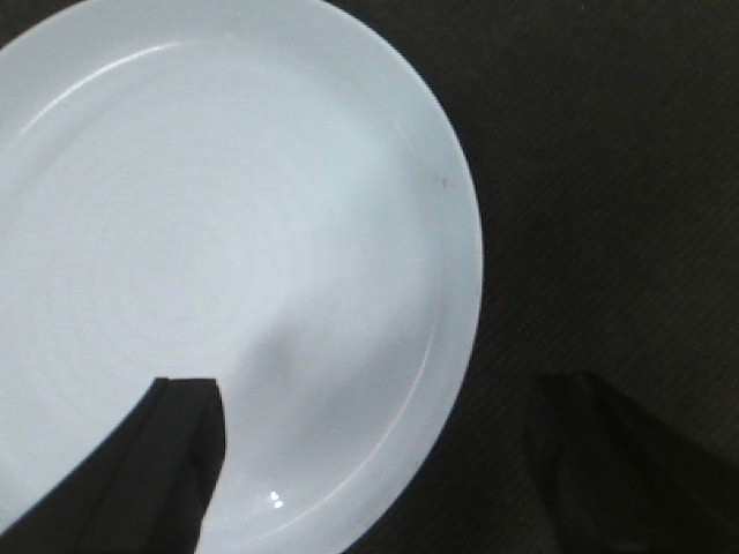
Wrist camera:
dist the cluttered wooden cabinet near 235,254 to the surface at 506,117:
not in this picture
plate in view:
Y
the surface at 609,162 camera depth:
0.179 m
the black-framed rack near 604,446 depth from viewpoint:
no black-framed rack in view
